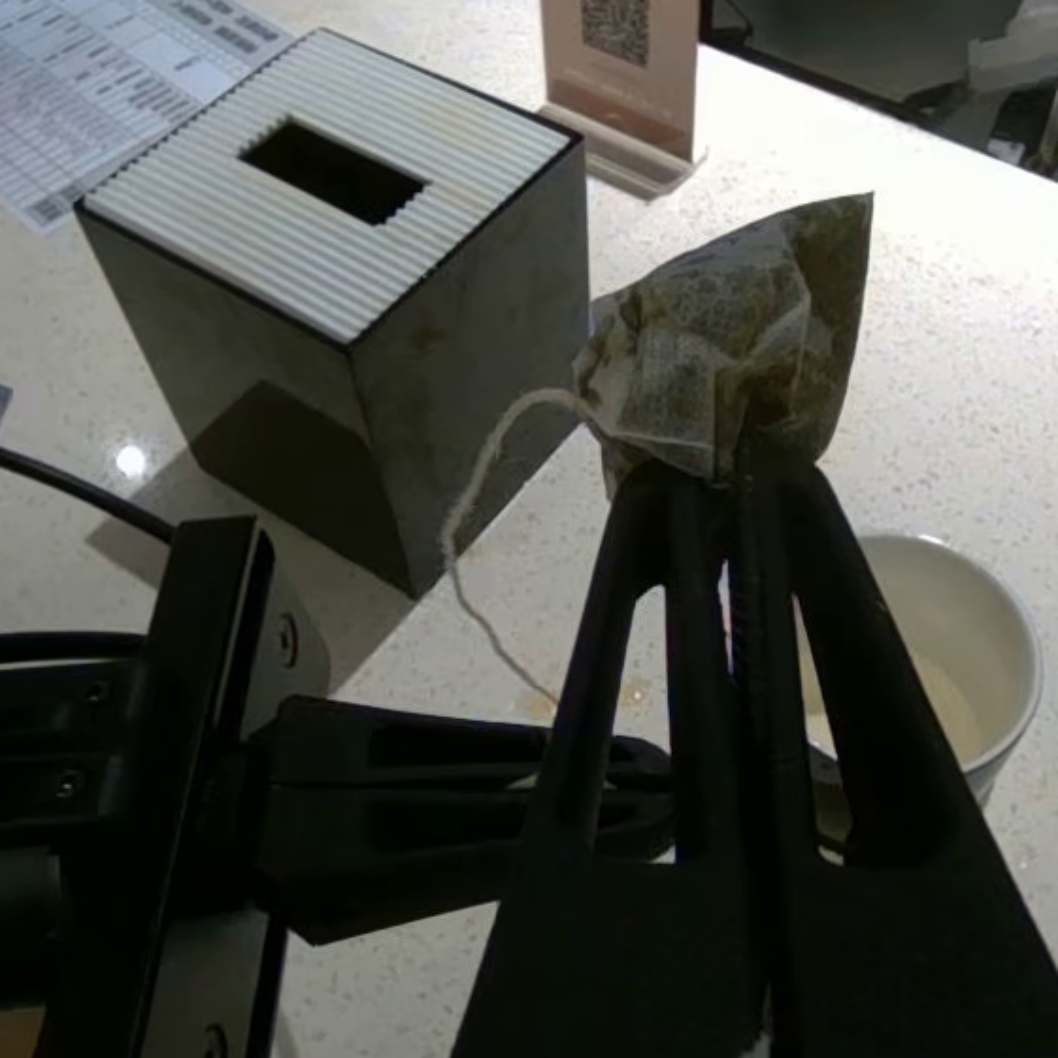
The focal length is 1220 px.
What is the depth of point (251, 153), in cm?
44.7
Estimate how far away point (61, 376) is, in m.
0.592
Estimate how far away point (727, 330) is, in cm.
12.1
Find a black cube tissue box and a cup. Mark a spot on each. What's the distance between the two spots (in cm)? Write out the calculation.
Black cube tissue box: pixel (336, 240), depth ≈ 41.5 cm
Cup: pixel (964, 621), depth ≈ 40.4 cm
Offset in the image plane ≈ 24.9 cm
Depth offset = 41.5 − 40.4 = 1.1 cm
Distance = √(offset in the image plane² + depth offset²) = √(24.9² + 1.1²) = 24.9 cm
